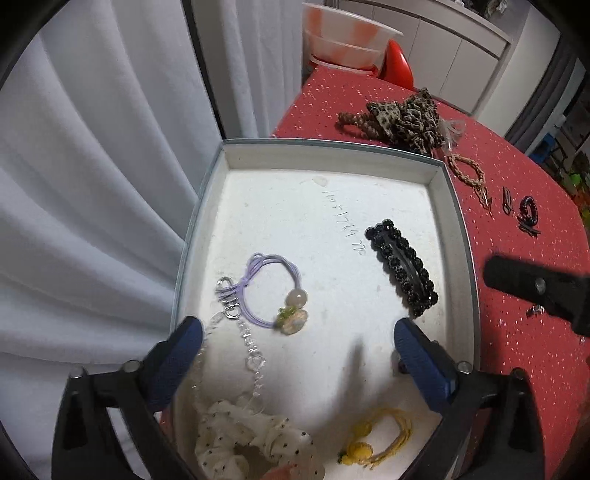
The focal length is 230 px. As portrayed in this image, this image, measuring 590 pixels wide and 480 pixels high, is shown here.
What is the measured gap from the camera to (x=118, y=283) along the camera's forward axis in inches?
9.08

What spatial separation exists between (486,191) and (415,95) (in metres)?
0.16

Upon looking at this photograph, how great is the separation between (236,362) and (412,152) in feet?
0.88

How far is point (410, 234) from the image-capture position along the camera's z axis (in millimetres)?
180

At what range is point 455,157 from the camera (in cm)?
22.4

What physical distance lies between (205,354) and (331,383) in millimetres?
92

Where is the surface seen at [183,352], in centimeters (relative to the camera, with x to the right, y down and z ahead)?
(-5.0, 4.4, 8.3)

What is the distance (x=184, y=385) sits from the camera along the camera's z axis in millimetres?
124

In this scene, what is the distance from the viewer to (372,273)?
0.547ft

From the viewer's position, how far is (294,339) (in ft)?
0.49

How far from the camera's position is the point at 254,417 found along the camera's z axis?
116 mm

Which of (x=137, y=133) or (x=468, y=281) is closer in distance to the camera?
(x=468, y=281)

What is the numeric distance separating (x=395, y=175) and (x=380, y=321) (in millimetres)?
136

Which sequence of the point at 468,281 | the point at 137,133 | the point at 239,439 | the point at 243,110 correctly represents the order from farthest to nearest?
the point at 243,110 > the point at 137,133 > the point at 468,281 > the point at 239,439

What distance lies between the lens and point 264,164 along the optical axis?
19.7cm

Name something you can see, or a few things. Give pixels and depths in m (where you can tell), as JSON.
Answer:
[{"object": "black beaded hair clip", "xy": [401, 269], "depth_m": 0.162}, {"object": "white dotted scrunchie", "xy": [254, 443], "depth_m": 0.104}, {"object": "clear bead chain", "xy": [250, 347]}, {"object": "white open box", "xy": [332, 151], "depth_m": 0.183}, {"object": "yellow hair tie", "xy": [372, 439]}]

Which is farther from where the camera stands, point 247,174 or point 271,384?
point 247,174

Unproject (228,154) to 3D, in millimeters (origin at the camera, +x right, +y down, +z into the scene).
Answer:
(-62, -86, 186)
